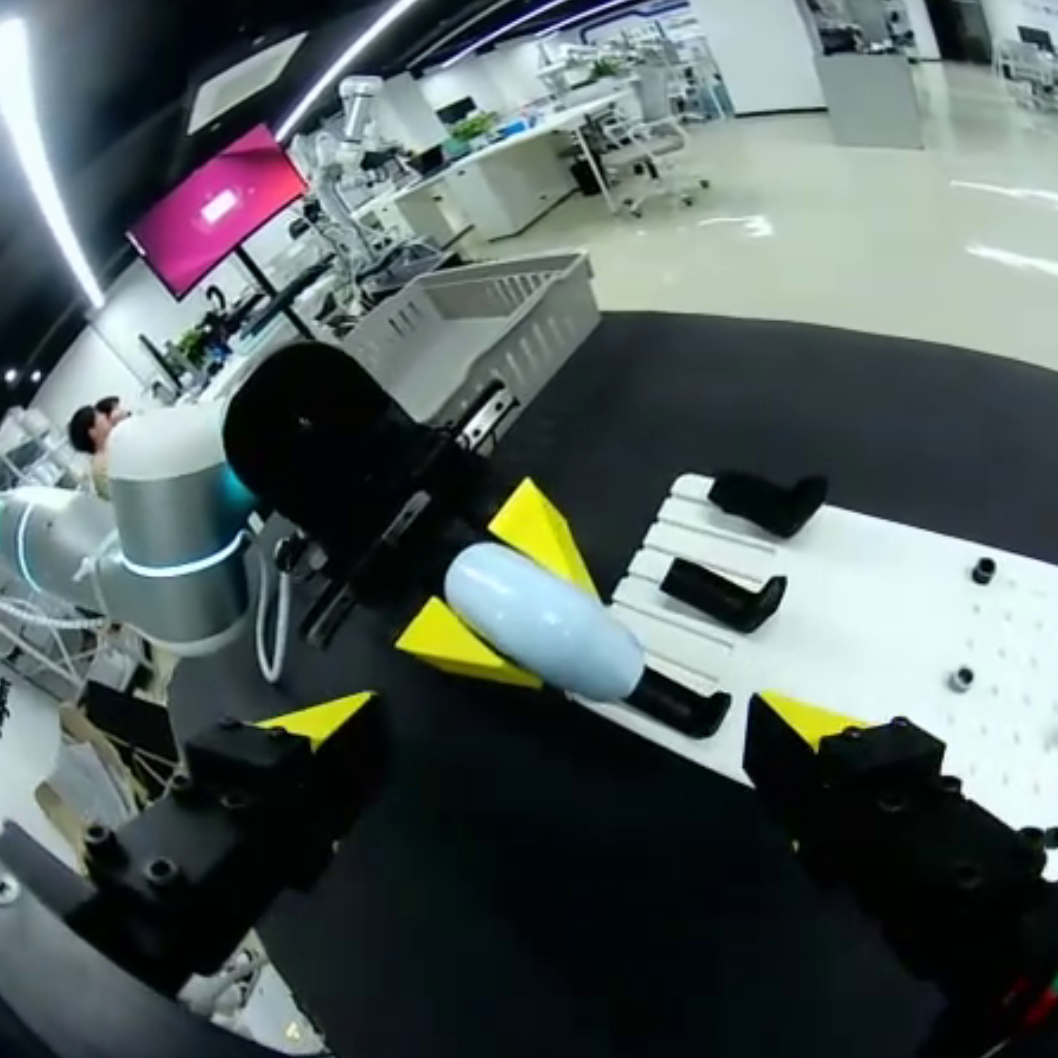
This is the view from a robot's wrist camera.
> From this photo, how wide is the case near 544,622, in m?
About 0.024 m
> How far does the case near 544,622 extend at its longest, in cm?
About 5.7 cm
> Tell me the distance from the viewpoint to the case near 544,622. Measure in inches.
About 4.5 in
